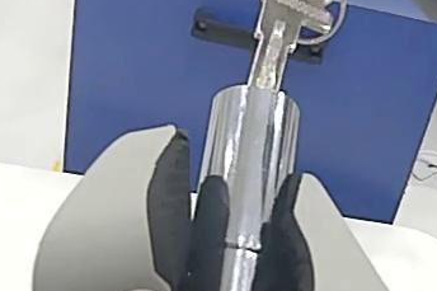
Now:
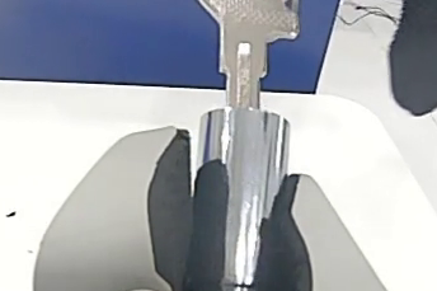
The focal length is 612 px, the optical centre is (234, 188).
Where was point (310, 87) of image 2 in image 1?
[388, 218]
